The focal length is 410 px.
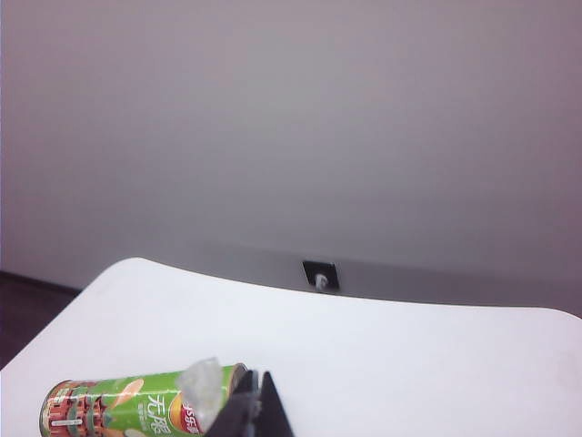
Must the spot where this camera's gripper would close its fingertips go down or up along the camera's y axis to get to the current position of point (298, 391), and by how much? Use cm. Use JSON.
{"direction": "down", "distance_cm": 15.3}

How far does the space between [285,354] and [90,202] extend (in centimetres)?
106.2

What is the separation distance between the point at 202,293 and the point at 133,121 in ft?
1.945

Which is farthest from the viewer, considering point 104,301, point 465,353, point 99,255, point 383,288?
point 99,255

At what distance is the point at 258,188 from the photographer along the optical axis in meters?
0.982

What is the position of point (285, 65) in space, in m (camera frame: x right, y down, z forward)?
(-0.019, -0.284, 0.774)

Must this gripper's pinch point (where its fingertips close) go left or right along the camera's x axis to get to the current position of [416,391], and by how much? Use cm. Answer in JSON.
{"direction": "right", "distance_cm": 13.2}

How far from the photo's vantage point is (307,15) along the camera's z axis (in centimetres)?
70.7

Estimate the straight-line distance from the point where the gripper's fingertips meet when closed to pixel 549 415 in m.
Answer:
0.394

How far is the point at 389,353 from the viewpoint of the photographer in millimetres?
470

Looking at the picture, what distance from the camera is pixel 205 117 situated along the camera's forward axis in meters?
0.924

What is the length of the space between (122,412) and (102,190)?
978 millimetres

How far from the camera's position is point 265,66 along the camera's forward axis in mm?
790

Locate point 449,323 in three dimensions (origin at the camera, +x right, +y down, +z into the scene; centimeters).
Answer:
(17.9, 12.4, 48.5)

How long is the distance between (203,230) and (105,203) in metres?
0.362

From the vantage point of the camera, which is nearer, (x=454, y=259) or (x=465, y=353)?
(x=465, y=353)

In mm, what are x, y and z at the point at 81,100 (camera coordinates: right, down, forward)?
(-548, -297, 1060)

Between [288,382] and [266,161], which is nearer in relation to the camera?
[288,382]

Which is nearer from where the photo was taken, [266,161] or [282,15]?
[282,15]

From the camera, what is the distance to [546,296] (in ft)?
2.727

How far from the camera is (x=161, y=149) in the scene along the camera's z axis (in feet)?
3.425

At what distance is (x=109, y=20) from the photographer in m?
0.879

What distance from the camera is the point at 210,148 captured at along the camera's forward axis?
0.973 m

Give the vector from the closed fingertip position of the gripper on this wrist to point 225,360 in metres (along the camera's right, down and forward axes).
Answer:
(-0.079, 0.140, 0.416)

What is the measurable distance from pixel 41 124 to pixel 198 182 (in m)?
0.525

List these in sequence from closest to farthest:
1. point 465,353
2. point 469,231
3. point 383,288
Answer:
point 465,353 → point 469,231 → point 383,288

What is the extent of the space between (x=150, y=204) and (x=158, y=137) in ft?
0.809
